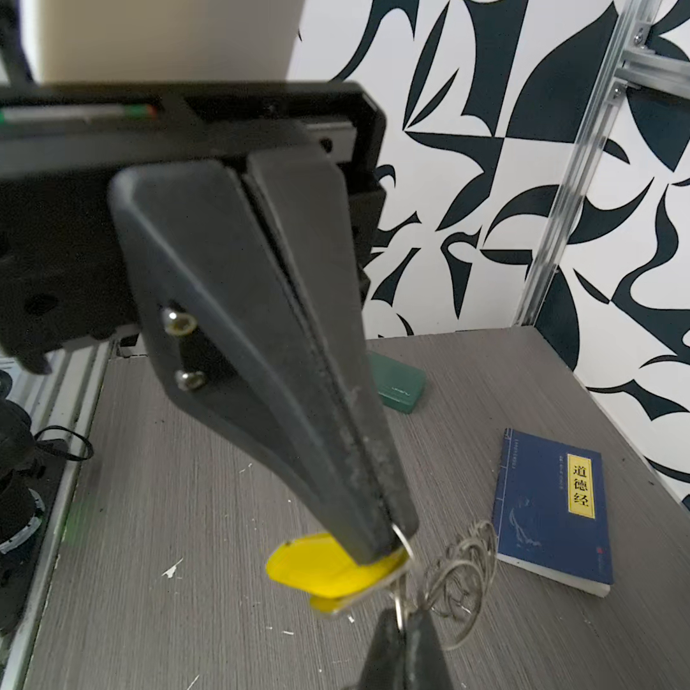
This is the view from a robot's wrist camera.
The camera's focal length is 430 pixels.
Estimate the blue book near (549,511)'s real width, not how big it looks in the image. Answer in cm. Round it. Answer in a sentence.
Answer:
The estimated width of the blue book near (549,511) is 13 centimetres.
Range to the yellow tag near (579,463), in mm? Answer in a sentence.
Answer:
In this image, the depth of the yellow tag near (579,463) is roughly 566 millimetres.
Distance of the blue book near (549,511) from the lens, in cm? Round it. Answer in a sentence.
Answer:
From where the picture was taken, the blue book near (549,511) is about 51 centimetres away.
